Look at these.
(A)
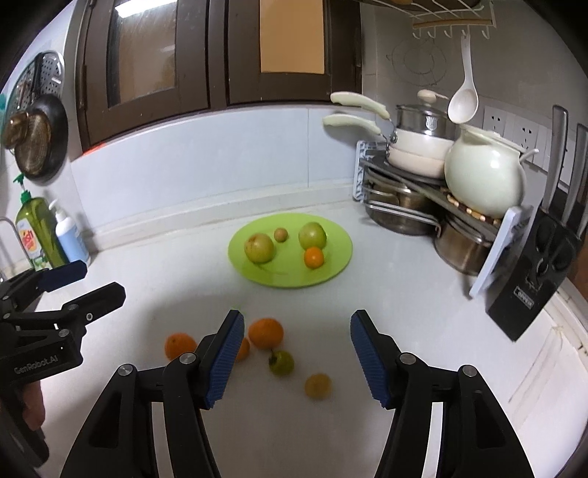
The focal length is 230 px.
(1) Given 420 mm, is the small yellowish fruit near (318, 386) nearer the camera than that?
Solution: Yes
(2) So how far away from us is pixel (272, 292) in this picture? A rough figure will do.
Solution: 328 mm
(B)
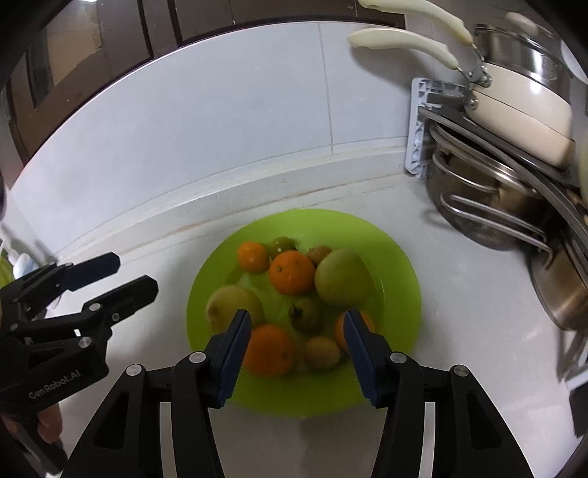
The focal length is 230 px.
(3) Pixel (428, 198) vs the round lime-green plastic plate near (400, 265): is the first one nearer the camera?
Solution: No
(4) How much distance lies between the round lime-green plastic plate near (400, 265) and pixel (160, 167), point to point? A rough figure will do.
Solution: 314 mm
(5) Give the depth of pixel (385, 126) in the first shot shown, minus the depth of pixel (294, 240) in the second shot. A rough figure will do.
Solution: 243 mm
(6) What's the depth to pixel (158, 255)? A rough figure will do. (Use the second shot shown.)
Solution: 284 mm
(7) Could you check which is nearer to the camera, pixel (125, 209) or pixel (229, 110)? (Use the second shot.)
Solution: Pixel (229, 110)
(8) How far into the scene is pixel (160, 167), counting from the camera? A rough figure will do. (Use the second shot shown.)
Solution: 247 mm
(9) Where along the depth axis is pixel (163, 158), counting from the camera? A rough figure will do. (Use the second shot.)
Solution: 240 mm
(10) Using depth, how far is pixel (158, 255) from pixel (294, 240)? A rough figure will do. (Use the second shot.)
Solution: 203 mm
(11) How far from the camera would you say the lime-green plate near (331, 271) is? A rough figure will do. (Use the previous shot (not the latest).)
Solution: 341 mm
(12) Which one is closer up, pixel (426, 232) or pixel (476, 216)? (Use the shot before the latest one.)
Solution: Pixel (476, 216)
